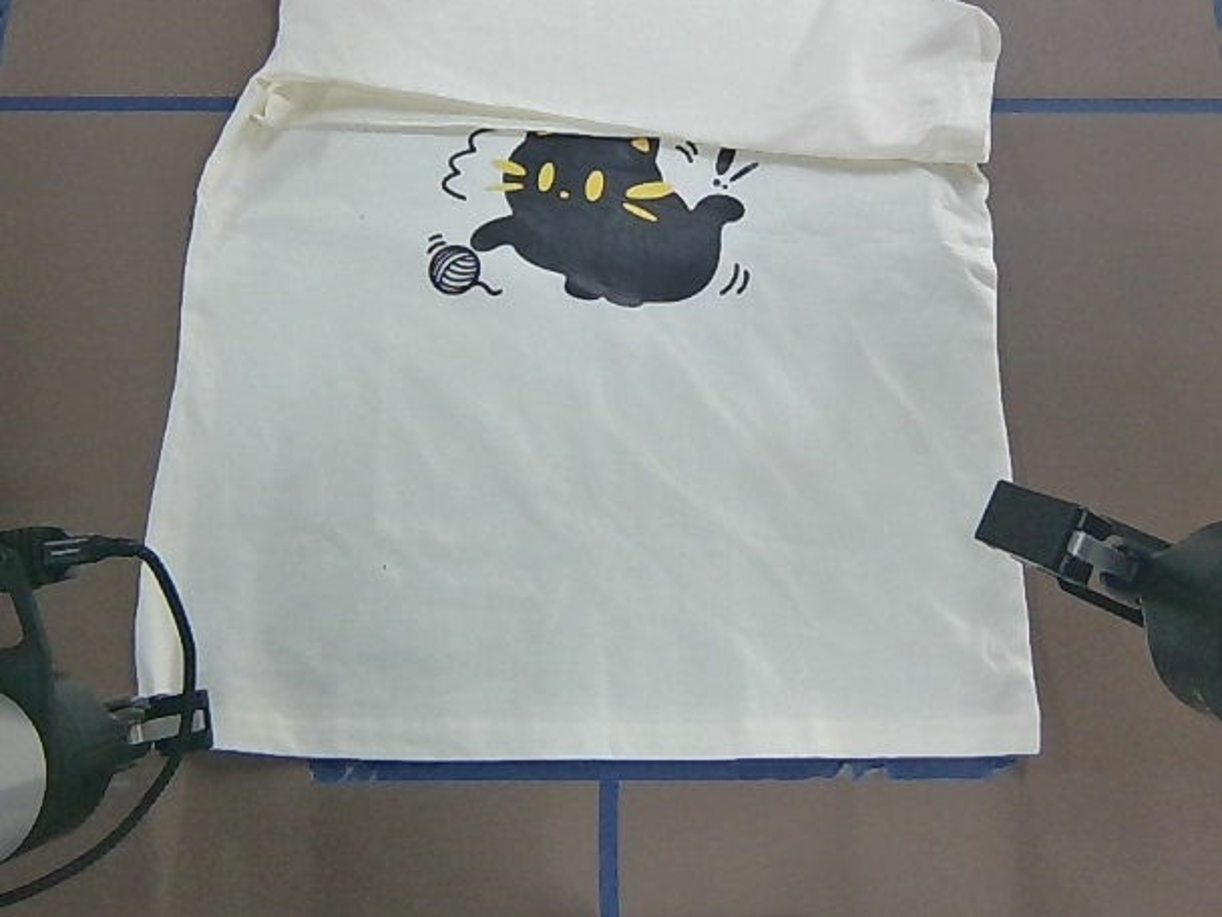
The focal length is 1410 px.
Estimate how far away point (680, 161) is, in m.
0.887
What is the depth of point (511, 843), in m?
0.742
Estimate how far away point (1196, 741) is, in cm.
76.6
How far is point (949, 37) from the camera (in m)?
0.898
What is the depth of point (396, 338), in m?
0.842
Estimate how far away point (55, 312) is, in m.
0.845
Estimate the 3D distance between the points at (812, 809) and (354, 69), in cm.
51.3
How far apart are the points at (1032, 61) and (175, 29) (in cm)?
55.7
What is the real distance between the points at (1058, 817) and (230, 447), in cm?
50.5
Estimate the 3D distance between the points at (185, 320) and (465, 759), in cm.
30.7
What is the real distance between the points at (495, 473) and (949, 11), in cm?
40.8
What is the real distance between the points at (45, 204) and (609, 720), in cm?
46.4
